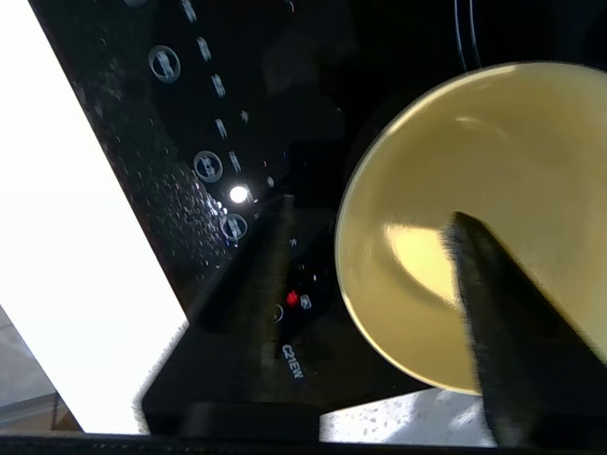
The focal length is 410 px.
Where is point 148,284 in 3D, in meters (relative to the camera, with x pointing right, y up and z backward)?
(-0.071, -0.026, -0.194)

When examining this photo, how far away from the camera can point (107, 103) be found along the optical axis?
16.7 centimetres

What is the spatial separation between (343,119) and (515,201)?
0.250 ft

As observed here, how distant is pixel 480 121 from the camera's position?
5.88 inches

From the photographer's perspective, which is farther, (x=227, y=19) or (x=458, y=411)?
(x=458, y=411)

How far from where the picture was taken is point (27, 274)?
0.199 meters

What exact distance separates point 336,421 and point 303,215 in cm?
11.7

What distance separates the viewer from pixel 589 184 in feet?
0.482

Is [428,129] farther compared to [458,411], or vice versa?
[458,411]

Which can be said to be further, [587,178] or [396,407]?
[396,407]

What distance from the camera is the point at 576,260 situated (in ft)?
0.516

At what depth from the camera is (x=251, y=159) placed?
6.76 inches

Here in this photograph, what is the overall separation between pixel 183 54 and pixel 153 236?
0.255 ft

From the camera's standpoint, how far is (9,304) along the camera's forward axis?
0.677ft

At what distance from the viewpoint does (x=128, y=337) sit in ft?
0.678

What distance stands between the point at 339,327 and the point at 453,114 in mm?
109

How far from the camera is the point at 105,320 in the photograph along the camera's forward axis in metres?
0.204

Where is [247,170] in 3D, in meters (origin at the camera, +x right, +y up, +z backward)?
(-0.023, 0.024, -0.173)

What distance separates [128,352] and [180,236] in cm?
7.1

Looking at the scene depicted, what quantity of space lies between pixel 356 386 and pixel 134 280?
12.0 cm

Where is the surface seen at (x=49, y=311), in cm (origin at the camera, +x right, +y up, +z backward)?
(-12.2, -4.1, -20.5)
